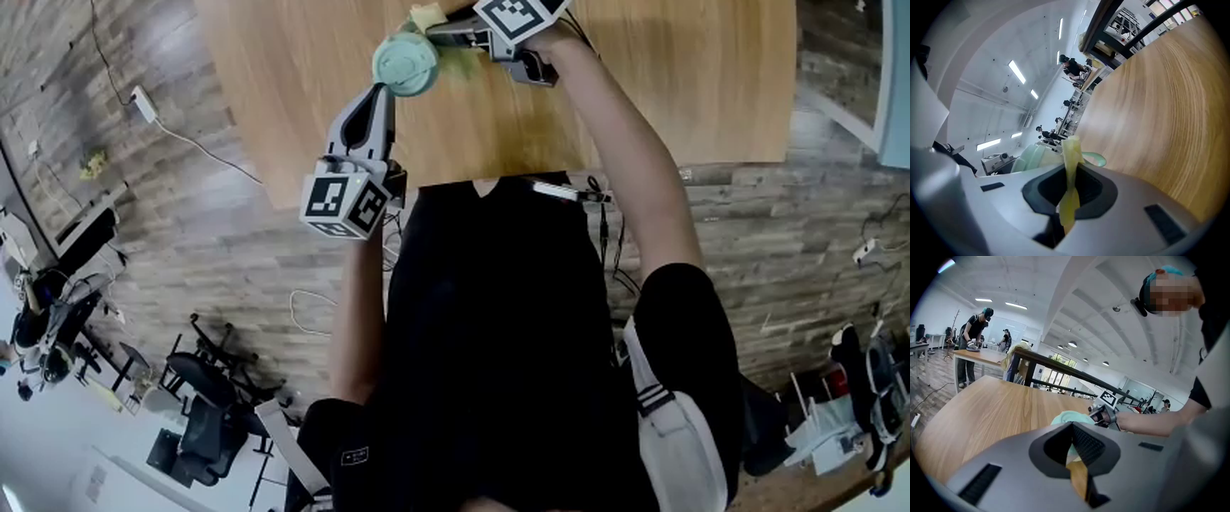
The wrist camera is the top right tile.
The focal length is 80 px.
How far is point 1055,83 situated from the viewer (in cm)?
486.3

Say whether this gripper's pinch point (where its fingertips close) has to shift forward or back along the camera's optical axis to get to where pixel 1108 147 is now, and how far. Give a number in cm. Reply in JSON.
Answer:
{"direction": "forward", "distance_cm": 9.6}

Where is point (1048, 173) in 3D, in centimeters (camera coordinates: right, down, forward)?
(-2.5, 4.8, 6.8)

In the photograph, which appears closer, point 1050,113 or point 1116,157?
point 1116,157

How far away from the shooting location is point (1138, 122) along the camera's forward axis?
0.459 ft

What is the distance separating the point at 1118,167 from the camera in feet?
0.47

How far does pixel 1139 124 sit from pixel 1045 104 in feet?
17.83

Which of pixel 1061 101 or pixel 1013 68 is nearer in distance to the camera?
pixel 1013 68

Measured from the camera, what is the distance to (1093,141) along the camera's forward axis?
0.29 meters

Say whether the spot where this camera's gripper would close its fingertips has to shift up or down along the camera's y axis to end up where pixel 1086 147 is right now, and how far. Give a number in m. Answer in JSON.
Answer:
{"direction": "down", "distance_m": 0.037}

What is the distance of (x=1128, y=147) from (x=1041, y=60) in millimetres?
5688

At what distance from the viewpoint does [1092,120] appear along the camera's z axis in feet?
1.25

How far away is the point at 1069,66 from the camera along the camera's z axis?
1.44 meters

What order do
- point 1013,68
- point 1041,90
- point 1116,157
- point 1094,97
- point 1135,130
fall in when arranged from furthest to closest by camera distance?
point 1041,90 > point 1013,68 > point 1094,97 > point 1116,157 > point 1135,130

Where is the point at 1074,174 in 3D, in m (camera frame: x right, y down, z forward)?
(0.002, 0.062, 0.088)

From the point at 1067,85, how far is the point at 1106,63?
524.2cm

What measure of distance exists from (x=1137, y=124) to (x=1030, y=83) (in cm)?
540.9

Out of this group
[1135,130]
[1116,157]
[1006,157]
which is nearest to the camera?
[1135,130]

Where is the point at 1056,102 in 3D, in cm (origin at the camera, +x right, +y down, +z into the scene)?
(-112.3, -165.9, 502.3)

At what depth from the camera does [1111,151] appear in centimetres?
18.6

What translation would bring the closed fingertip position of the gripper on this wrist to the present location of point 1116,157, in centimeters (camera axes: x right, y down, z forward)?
(11.2, 2.2, 5.5)

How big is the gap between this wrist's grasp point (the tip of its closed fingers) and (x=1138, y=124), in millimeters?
166

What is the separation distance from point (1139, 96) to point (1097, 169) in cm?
21.0

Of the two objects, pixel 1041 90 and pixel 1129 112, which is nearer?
pixel 1129 112

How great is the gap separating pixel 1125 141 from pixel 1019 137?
6222mm

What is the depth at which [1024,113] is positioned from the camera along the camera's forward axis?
4.69 meters

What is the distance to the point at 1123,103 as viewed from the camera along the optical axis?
20.8 cm
